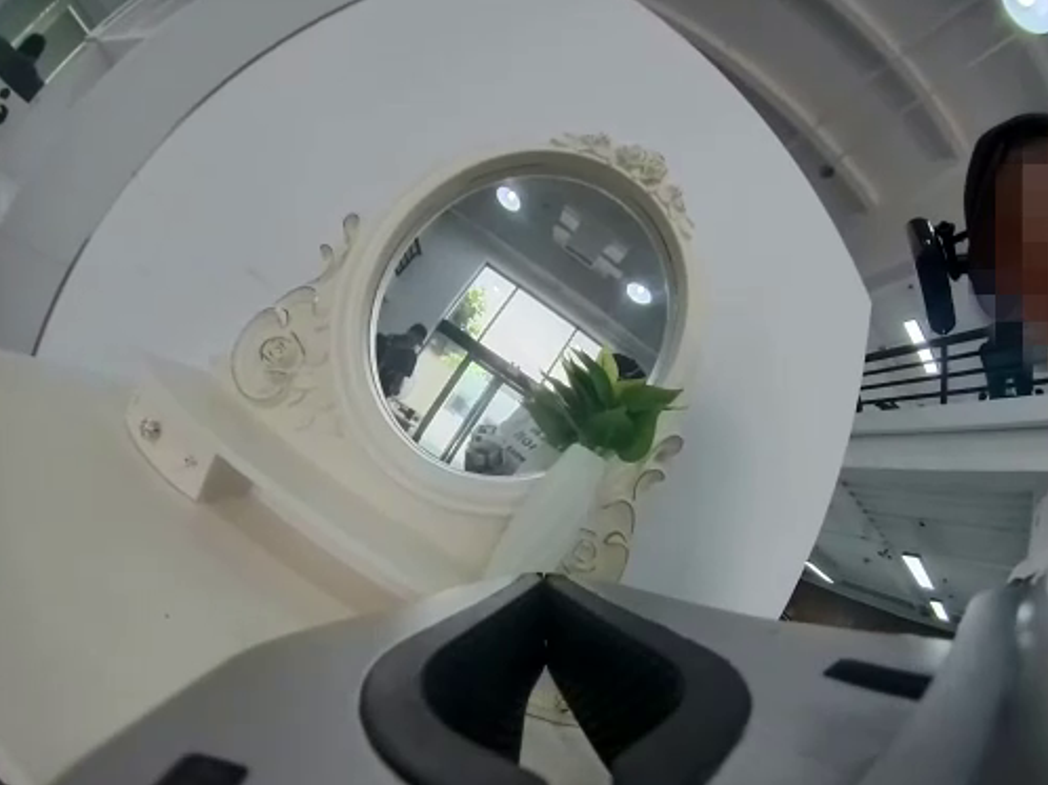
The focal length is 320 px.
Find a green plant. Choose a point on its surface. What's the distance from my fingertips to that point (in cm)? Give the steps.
Where the fingertips would meet: pixel (567, 567), depth ≈ 11.0 cm
Green plant: pixel (596, 409), depth ≈ 34.0 cm
Forward = object depth − fingertip depth = 34.0 − 11.0 = 23.0 cm
Right of the fingertips ≈ 4.7 cm
Down from the fingertips ≈ -6.7 cm
Straight-line distance = √(forward² + right² + down²) = √(23.0² + 4.7² + (-6.7)²) = 24.4 cm
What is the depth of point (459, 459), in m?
0.435
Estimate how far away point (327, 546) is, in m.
0.369
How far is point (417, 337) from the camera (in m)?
0.433
